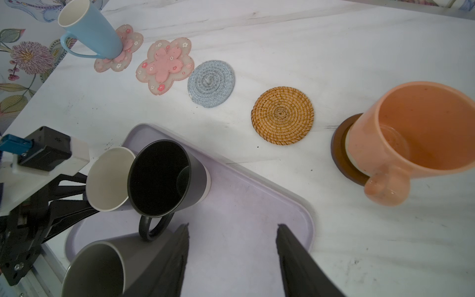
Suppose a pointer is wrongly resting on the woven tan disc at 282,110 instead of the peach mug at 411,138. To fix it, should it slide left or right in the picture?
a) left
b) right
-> b
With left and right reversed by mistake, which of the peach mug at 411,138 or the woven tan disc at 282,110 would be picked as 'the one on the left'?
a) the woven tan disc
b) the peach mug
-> b
